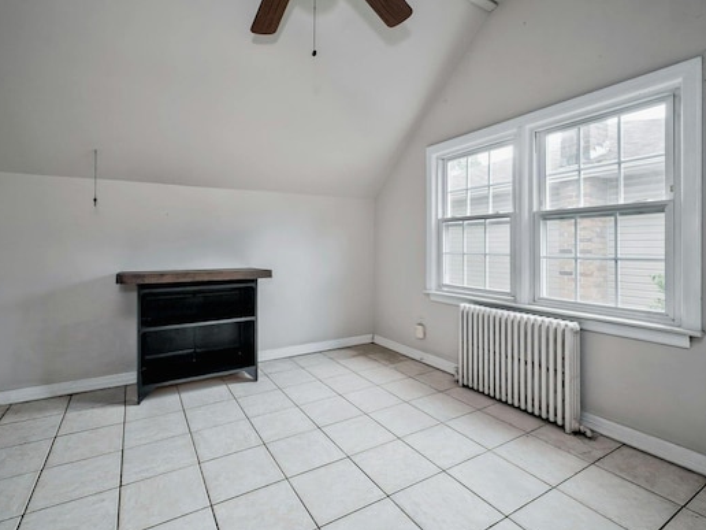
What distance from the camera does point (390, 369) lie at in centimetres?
351

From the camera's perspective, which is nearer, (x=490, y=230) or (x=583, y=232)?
(x=583, y=232)

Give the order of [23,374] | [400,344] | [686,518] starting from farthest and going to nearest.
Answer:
[400,344], [23,374], [686,518]

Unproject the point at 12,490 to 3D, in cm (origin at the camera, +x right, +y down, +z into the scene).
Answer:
(-169, 111, 169)

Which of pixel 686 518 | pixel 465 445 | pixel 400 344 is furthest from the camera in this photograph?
pixel 400 344

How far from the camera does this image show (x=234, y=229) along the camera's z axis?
3518 millimetres

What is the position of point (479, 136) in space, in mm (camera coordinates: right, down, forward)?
(1044, -1080, 3043)

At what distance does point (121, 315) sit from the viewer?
118 inches

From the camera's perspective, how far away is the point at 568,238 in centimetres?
259

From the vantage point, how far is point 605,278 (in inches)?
94.7

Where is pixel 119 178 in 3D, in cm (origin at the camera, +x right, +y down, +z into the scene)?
(-201, -74, 294)

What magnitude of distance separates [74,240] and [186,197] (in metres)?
0.96

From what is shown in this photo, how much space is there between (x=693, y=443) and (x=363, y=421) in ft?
5.91

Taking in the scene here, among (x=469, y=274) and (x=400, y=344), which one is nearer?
(x=469, y=274)

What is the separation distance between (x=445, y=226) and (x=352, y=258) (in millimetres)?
1212

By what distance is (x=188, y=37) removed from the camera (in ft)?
7.54

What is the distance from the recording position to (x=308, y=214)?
396cm

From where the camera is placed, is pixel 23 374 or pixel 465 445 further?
pixel 23 374

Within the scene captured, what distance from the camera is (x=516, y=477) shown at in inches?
76.2

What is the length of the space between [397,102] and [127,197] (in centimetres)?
256

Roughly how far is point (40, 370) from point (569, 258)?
4.07 meters

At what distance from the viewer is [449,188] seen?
350 cm

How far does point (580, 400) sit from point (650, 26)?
228 cm
